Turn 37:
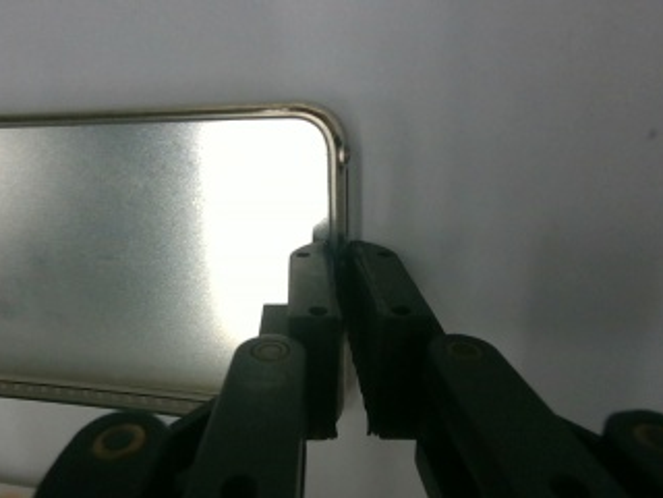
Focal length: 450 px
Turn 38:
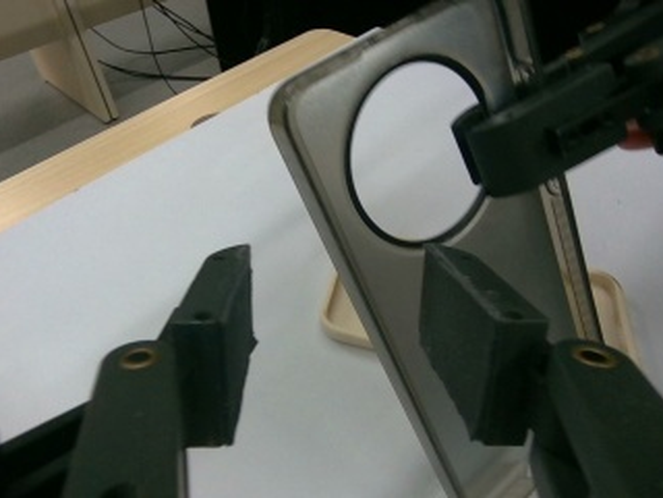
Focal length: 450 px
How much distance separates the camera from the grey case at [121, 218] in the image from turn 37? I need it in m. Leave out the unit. 0.113
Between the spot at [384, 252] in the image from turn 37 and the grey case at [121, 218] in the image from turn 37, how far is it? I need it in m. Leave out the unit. 0.068
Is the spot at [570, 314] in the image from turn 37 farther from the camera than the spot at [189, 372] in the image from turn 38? yes
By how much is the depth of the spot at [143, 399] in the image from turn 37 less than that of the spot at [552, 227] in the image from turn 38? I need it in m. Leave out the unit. 0.041
